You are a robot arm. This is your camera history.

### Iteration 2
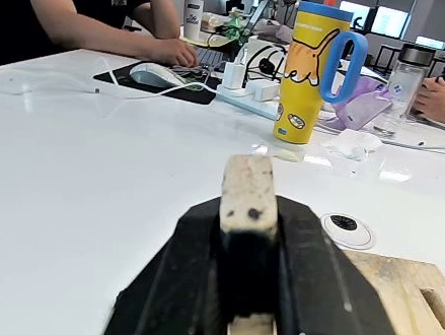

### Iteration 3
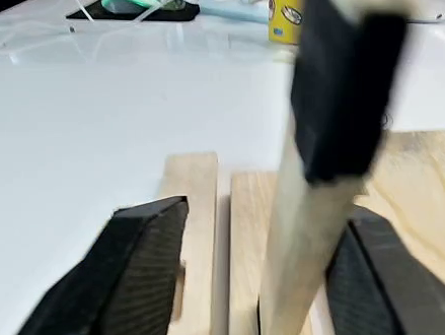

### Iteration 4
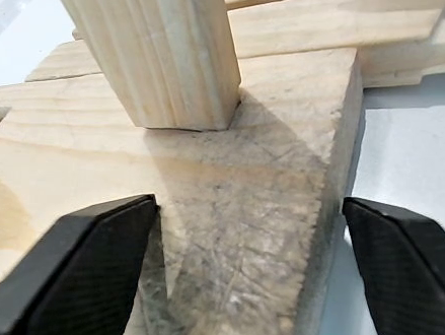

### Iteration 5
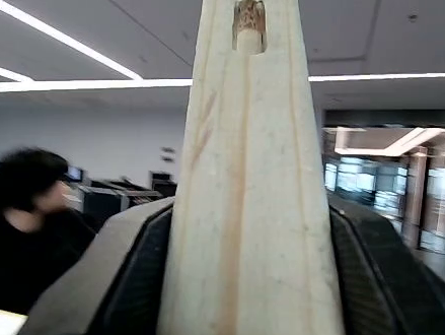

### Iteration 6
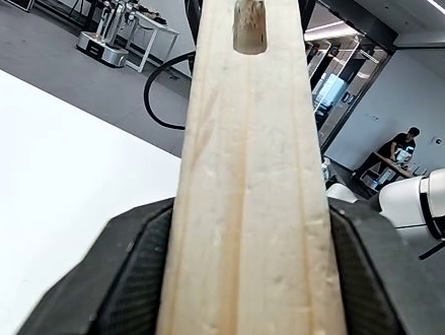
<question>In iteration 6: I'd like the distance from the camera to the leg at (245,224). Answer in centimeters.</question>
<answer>About 7.4 cm.</answer>
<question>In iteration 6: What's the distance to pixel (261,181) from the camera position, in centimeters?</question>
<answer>About 7.9 cm.</answer>
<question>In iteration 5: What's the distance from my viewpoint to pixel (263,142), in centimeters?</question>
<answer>About 8.5 cm.</answer>
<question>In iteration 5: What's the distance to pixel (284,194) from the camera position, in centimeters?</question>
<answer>About 7.7 cm.</answer>
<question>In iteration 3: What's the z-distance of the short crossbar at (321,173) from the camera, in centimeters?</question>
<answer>About 5.2 cm.</answer>
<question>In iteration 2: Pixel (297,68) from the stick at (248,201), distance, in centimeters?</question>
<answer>About 45.1 cm.</answer>
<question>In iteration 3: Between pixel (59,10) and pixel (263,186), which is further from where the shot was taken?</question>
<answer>Pixel (59,10).</answer>
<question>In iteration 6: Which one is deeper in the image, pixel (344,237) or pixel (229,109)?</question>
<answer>Pixel (229,109).</answer>
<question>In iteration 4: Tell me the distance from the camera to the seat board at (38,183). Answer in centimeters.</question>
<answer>About 14.0 cm.</answer>
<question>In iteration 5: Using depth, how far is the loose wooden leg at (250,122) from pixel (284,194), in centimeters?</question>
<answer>About 2.4 cm.</answer>
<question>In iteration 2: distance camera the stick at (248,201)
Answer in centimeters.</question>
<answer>About 7.1 cm.</answer>
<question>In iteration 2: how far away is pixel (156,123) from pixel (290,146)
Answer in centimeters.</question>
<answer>About 21.2 cm.</answer>
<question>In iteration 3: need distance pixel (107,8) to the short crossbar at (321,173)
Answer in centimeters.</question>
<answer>About 72.4 cm.</answer>
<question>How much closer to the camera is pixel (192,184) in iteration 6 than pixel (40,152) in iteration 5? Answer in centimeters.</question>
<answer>94.2 cm.</answer>
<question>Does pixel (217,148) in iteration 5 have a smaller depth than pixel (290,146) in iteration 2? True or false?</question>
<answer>True.</answer>
